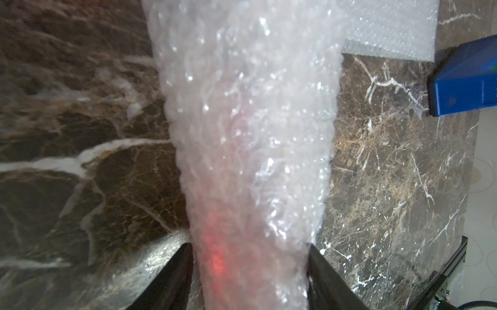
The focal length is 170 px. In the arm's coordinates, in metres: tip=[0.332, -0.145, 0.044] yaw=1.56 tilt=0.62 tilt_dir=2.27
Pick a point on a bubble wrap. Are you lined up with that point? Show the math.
Bubble wrap: pixel (390, 28)
Spot straight below the gripper: (223, 225)
Offset right in the picture ≈ 0.201 m
Offset up in the picture ≈ 0.176 m
Picture right, in the arm's axes = (cos(yaw), sin(yaw)) = (cos(1.56), sin(1.56)) = (0.011, 1.000)
Picture up, in the arm's axes = (-sin(yaw), cos(yaw)) = (-1.000, 0.011)
Move = offset right * picture right + offset up * picture up = 0.201 * (0.011, 1.000) + 0.176 * (-1.000, 0.011) = (-0.174, 0.203) m
New position = tip + move = (0.332, -0.145) + (-0.174, 0.203) = (0.158, 0.058) m
Length of the move = sqrt((-0.174)^2 + 0.203^2) = 0.267 m
Lined up (within 0.02 m)? 0.267 >= 0.02, so no
